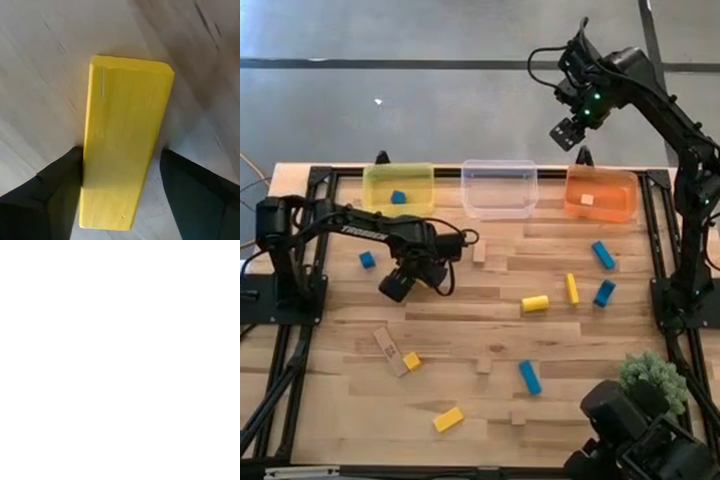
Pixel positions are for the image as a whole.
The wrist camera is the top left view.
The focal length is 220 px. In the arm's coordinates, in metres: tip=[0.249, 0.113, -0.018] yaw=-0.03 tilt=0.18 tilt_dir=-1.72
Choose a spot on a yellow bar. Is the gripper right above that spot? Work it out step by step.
Yellow bar: at (123, 142)
Spot straight below the gripper: (125, 159)
Error right in the picture ≈ -0.002 m
Error up in the picture ≈ 0.021 m
Picture right, in the arm's axes = (cos(yaw), sin(yaw)) = (cos(-0.03), sin(-0.03)) = (1.000, -0.030)
Picture up, in the arm's axes = (-sin(yaw), cos(yaw)) = (0.030, 1.000)
Move = error right × picture right + error up × picture up = -0.002 × (1.000, -0.030) + 0.021 × (0.030, 1.000) = (-0.001, 0.021) m
New position = tip + move = (0.249, 0.113) + (-0.001, 0.021) = (0.248, 0.134) m
Distance to move = √((-0.001)² + 0.021²) = 0.021 m
Lined up (within 0.02 m)? 0.021 ≥ 0.02, so no
